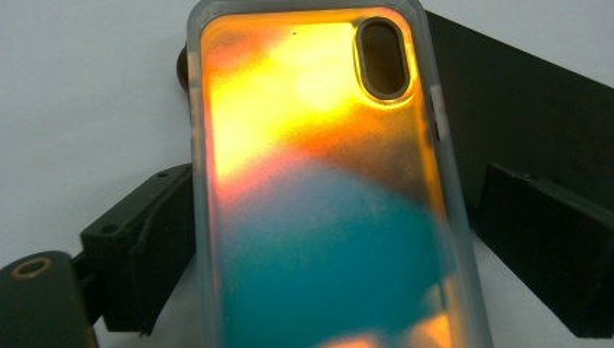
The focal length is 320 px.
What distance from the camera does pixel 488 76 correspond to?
0.389 ft

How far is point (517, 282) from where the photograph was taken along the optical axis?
0.100 meters

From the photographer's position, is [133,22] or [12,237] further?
[133,22]

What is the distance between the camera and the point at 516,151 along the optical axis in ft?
0.324

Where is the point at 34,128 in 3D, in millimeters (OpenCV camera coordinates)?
(-91, -15, 104)

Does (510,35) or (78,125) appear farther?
(510,35)

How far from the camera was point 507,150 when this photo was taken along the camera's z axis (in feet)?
0.327

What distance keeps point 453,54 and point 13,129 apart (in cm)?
15.8

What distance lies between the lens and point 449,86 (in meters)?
0.116

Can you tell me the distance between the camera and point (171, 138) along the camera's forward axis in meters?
0.107

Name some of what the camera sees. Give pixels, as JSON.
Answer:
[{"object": "phone case", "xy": [319, 189]}]

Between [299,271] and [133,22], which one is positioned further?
[133,22]

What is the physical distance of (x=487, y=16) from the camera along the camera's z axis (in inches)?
5.65

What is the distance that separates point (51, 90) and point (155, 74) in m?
0.035

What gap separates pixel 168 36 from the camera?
122 millimetres

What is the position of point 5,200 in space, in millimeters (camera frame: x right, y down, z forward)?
(-92, 8, 95)

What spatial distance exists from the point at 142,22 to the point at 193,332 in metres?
0.115

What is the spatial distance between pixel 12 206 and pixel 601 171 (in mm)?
185
